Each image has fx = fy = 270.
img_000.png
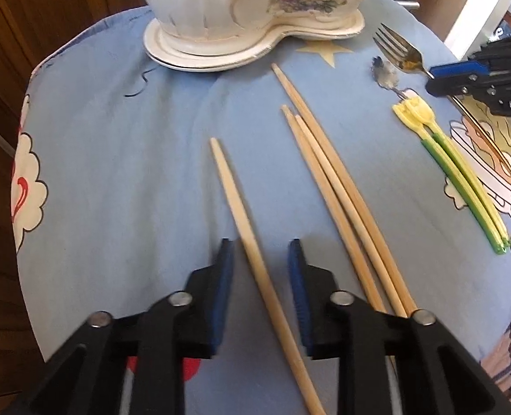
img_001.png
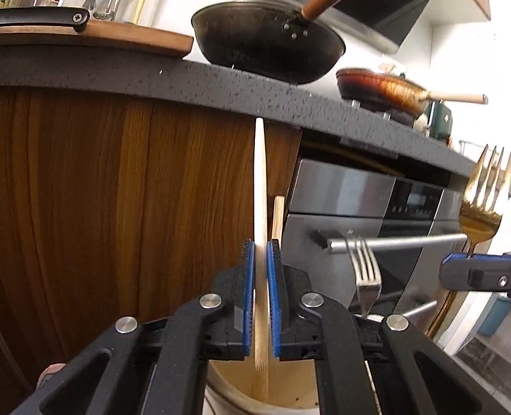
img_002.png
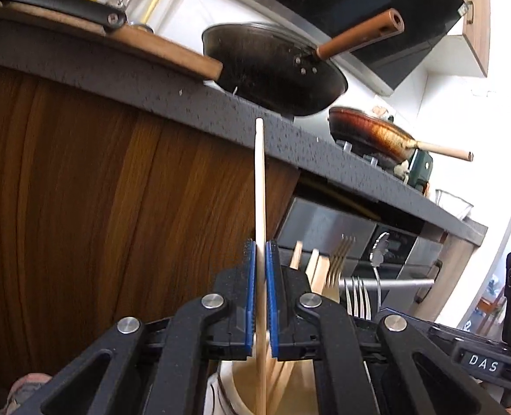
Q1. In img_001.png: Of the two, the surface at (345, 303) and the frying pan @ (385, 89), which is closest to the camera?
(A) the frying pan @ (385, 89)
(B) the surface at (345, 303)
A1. (B) the surface at (345, 303)

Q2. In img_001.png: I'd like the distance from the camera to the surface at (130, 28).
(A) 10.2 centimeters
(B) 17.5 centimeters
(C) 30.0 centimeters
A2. (B) 17.5 centimeters

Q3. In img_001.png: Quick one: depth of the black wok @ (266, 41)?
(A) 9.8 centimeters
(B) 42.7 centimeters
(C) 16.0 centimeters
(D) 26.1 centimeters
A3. (B) 42.7 centimeters

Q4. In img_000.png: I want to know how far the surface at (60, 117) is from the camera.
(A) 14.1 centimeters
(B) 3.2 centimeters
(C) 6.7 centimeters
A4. (A) 14.1 centimeters

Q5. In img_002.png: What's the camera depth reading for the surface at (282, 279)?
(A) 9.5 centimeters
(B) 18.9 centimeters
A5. (A) 9.5 centimeters

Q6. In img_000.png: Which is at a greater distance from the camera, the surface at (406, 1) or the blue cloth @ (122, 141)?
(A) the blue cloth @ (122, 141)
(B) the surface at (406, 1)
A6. (B) the surface at (406, 1)

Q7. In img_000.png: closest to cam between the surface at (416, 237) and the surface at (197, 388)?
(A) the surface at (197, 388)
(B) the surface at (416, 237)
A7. (A) the surface at (197, 388)

